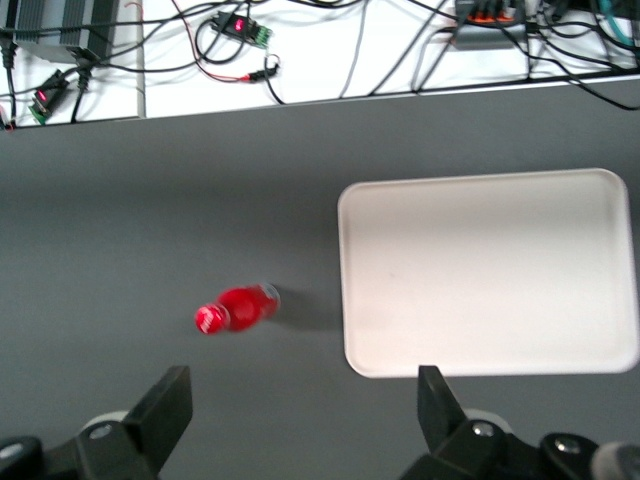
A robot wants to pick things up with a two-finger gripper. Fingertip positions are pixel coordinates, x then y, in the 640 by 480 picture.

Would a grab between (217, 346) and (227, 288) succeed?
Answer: Yes

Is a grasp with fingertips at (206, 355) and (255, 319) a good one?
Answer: No

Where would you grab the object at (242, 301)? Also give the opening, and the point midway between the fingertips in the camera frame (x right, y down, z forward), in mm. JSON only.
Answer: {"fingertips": [[221, 291], [236, 338]], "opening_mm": 52, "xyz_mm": [-102, 79, 409]}

